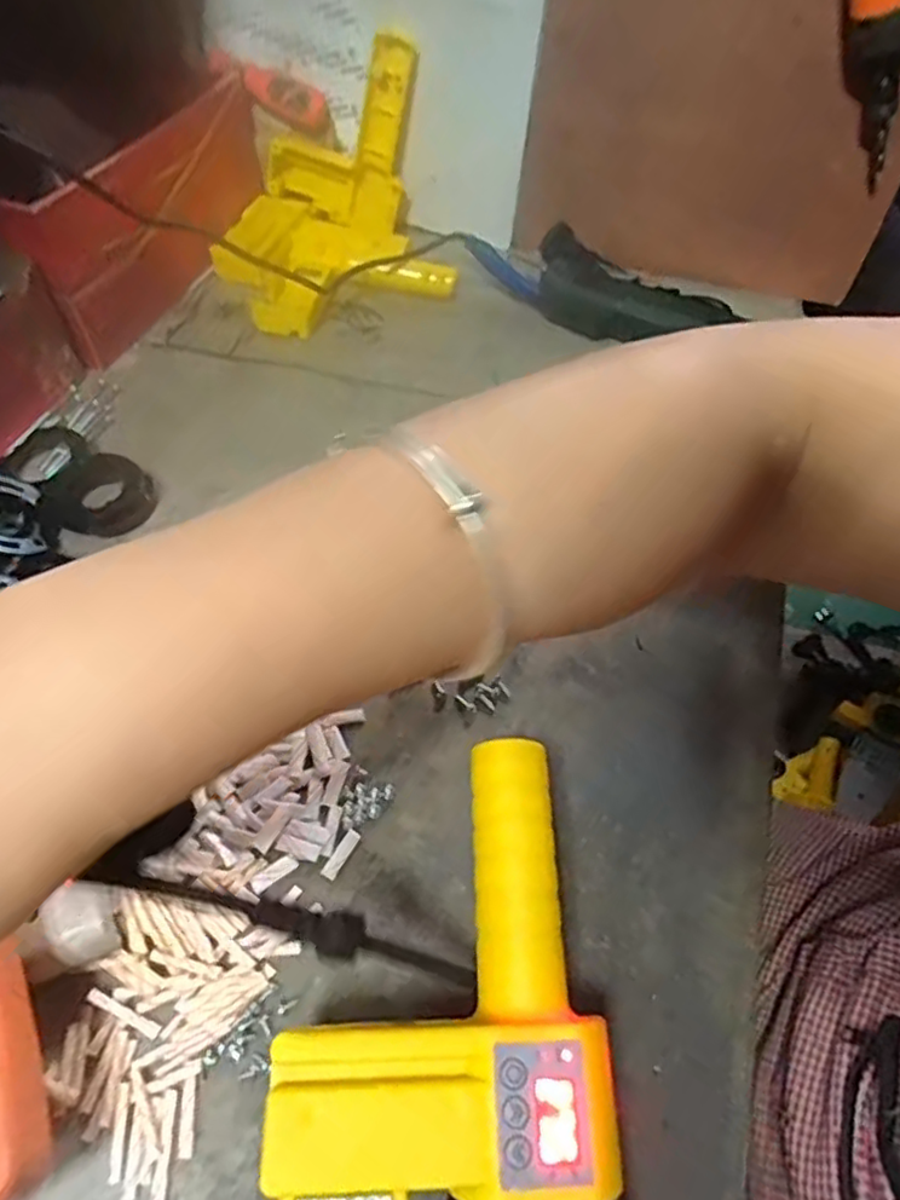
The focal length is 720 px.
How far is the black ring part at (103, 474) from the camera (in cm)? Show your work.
Edge pixels: (41, 495), (159, 495)
Real span across the view ≈ 7.3 cm
Apparent span = 159 − 41 = 118 px
Depth = focal length × real span / apparent span = 720 × 7.3 / 118 = 44.5 cm
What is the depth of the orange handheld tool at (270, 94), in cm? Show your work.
Edge pixels: (212, 51), (331, 127)
Real span across the view ≈ 11.8 cm
Apparent span = √((331 − 212)² + (127 − 51)²) = 141 px
Depth = focal length × real span / apparent span = 720 × 11.8 / 141 = 60.3 cm
